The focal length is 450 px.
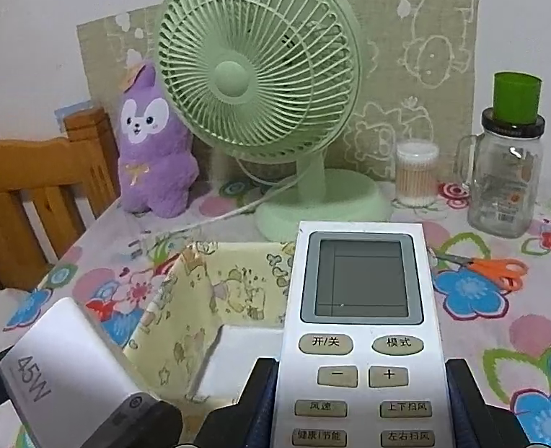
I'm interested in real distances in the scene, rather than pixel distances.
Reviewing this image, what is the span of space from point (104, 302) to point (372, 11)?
48.4 centimetres

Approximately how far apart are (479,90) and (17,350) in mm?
584

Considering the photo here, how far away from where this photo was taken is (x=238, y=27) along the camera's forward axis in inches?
14.07

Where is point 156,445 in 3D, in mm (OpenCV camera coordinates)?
(-40, 67, 123)

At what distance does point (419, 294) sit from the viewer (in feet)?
0.403

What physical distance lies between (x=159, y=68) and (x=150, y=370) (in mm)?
309

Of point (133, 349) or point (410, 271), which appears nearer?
point (410, 271)

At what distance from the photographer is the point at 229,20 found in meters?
0.360

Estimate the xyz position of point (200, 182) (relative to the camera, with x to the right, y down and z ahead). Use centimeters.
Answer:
(-12.1, -6.7, 70.9)

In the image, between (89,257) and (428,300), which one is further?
(89,257)

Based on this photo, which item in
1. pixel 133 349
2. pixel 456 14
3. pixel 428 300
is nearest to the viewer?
pixel 428 300

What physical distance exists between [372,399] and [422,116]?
21.43 inches

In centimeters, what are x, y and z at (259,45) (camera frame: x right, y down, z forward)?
(-1.8, -15.0, 35.5)

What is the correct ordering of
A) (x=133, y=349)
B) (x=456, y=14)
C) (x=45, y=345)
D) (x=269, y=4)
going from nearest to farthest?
1. (x=45, y=345)
2. (x=133, y=349)
3. (x=269, y=4)
4. (x=456, y=14)

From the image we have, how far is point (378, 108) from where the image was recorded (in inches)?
23.17

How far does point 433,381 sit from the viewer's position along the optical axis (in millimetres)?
99

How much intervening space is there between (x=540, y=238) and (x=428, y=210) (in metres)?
0.149

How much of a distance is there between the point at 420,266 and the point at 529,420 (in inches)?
9.56

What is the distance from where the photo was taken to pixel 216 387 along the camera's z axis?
1.158 ft

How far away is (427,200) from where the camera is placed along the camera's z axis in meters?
0.554

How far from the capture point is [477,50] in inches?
19.97

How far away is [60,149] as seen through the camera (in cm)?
71.0

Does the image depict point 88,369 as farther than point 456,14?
No
